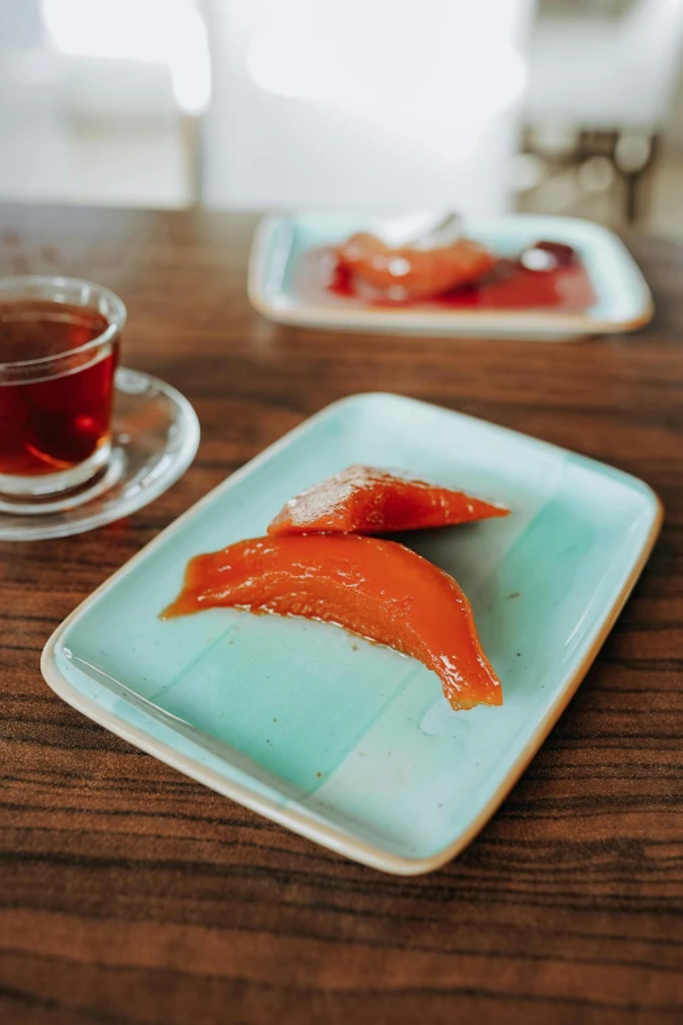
What's nearer the camera in this picture, the surface at (127, 474) or the turquoise ceramic plate @ (357, 693)?
The turquoise ceramic plate @ (357, 693)
Of the two, the surface at (525, 496) and the surface at (612, 661), which is closest to the camera?
The surface at (612, 661)
how far away is the orange-red food slice @ (351, 600) from the camera in this shot
415 mm
does the camera sit more than 290 mm from the surface at (503, 570)
Yes or no?
Yes
What distance separates the orange-red food slice @ (351, 600) from the turquoise ceramic plate @ (357, 693)?
31 mm
